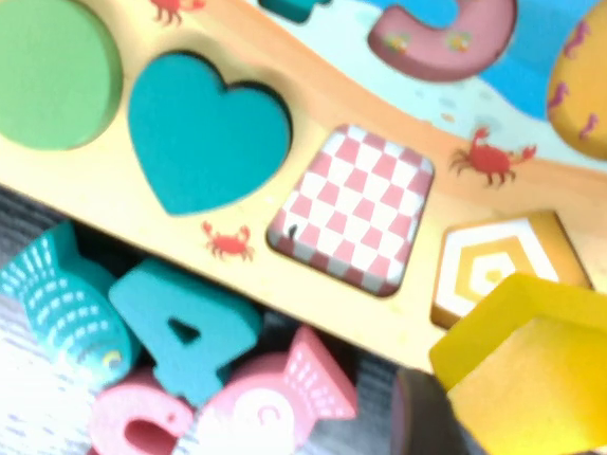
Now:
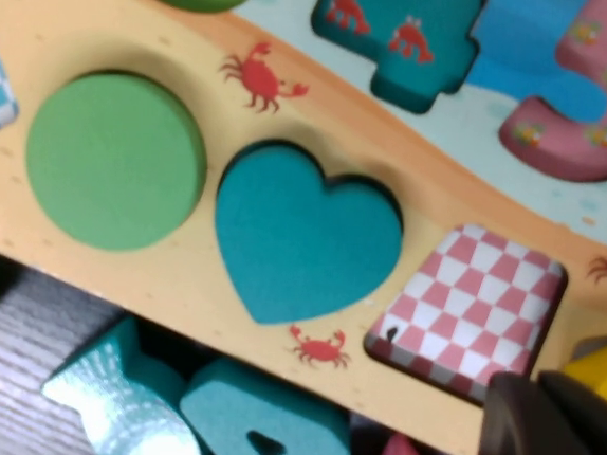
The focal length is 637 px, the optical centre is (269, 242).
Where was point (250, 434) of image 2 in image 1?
[170, 320]
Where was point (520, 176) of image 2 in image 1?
[389, 78]
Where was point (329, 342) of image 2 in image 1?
[236, 237]
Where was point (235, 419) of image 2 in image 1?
[156, 306]
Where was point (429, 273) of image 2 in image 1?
[321, 173]
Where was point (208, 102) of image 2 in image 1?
[122, 18]
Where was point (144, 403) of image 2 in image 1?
[77, 292]
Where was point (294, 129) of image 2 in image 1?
[196, 40]
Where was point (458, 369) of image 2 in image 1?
[351, 262]
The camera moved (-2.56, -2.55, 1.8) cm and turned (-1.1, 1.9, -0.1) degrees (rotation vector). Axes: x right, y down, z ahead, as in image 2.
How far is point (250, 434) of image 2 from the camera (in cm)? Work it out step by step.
Match in image 1: (170, 320)
Lens distortion: small
With the camera's turn undone = (170, 320) rotated by (1.1, -1.9, 0.1) degrees = (148, 308)
Disparity in y = 308 - 434 = -126 px
Pixels from centre = 308 - 242 = 66 px
Depth = (focal length * move down - pixels from centre * move ahead) / disparity = (637 * (-2.55) - 66 * 1.8) / (-126) = (-1624.35 - 118.8) / (-126) = -1743.15 / (-126) = 13.8 cm
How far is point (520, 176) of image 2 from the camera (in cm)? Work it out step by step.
Match in image 1: (389, 78)
Lens distortion: small
With the camera's turn undone = (389, 78) rotated by (1.1, -1.9, 0.1) degrees = (368, 66)
Disparity in x = 368 - 520 = -152 px
Pixels from centre = 368 - 269 = 99 px
Depth = (focal length * move right - pixels from centre * move ahead) / disparity = (637 * (-2.56) - 99 * 1.8) / (-152) = (-1630.72 - 178.2) / (-152) = -1808.92 / (-152) = 11.9 cm
